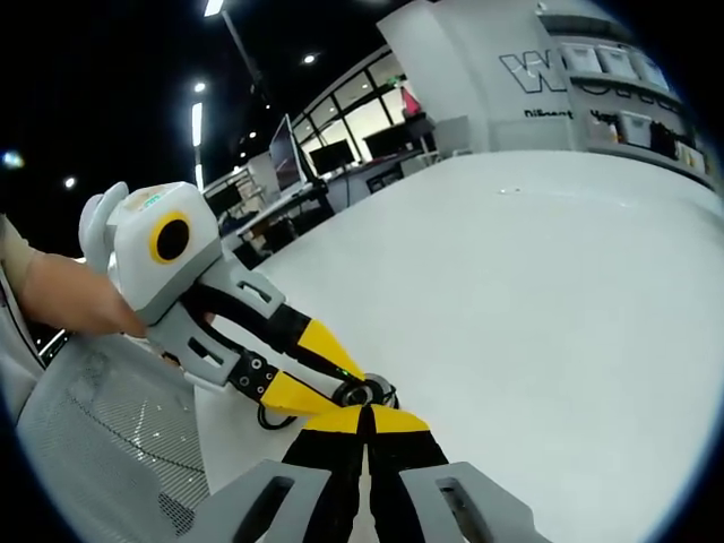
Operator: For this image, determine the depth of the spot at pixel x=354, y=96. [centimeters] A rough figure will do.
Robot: 283
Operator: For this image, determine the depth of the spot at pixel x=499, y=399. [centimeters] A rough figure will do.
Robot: 11
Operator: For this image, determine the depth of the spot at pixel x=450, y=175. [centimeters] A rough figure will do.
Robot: 62
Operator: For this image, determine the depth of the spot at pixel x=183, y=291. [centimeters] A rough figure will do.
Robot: 12
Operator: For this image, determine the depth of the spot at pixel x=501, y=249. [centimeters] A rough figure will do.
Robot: 23
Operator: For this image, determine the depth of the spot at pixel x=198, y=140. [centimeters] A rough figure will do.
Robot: 221
